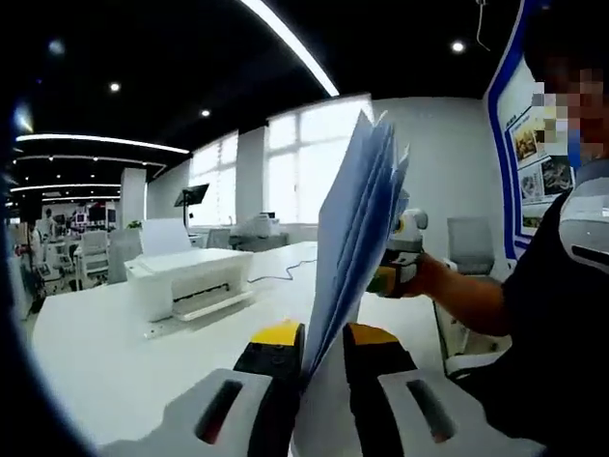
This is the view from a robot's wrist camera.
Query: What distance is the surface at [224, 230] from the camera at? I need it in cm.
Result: 257 cm
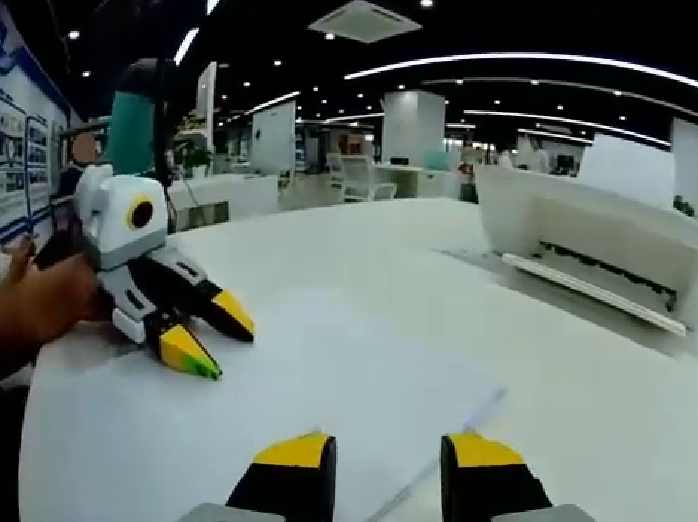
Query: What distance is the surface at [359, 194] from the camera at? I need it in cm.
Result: 353 cm
